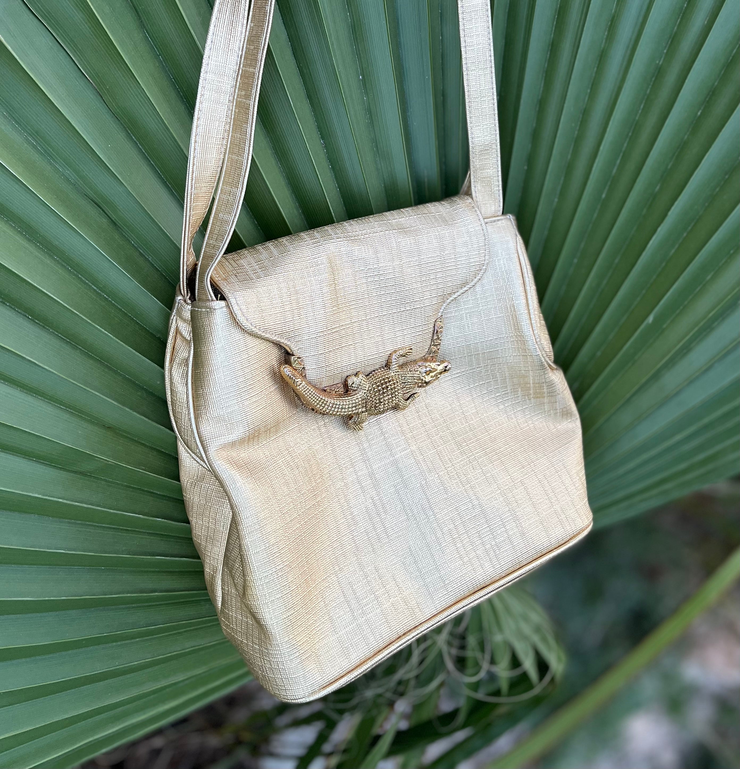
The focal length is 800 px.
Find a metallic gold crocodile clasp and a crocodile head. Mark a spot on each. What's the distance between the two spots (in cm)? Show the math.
Metallic gold crocodile clasp: at (371, 384), depth ~ 44.4 cm
Crocodile head: at (423, 371), depth ~ 45.5 cm
Gap in the image plane ~ 3.1 cm
Depth gap = 45.5 - 44.4 = 1.1 cm
Total distance = sqrt(gap in the image plane**2 + depth gap**2) = sqrt(3.1**2 + 1.1**2) = 3.3 cm
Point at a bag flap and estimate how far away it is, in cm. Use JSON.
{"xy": [358, 285], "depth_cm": 43.0}
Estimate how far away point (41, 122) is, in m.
0.369
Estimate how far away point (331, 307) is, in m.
0.424
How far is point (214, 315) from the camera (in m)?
0.391
